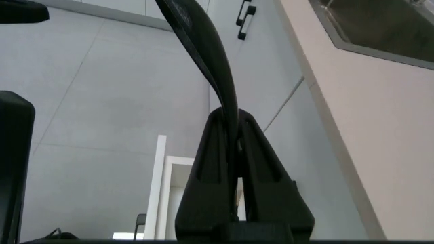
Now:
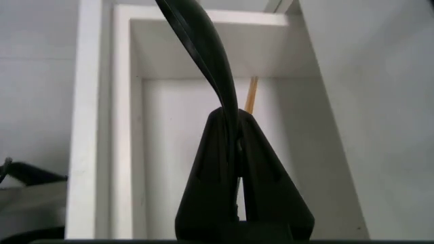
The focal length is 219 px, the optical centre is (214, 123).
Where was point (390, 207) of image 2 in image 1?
out of view
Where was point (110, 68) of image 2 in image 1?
[162, 189]
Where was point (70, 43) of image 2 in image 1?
[117, 136]
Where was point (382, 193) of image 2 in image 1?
out of view
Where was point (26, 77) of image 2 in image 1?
[80, 159]
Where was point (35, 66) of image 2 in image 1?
[88, 151]
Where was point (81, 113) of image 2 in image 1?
[152, 217]
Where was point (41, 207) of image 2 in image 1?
out of view
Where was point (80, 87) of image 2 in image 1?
[153, 204]
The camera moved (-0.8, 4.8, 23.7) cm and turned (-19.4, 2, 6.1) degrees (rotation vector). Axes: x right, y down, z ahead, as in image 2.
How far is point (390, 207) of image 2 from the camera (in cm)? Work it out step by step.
In image 1: out of view, so can't triangulate
Depth by eye: about 15.4 cm
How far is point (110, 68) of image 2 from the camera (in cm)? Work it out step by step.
In image 1: (162, 189)
Lens distortion: small
Without the rotation = (162, 189) rotated by (19.4, -2, -6.1) degrees = (160, 119)
Parallax in y = 119 - 68 = 51 px
Pixels from centre = 119 - 123 = -4 px
Depth = (focal length * move down - pixels from centre * move ahead) / parallax = (219 * 4.8 - (-4) * 23.7) / 51 = (1051.2 - (-94.8)) / 51 = 1146 / 51 = 22.5 cm
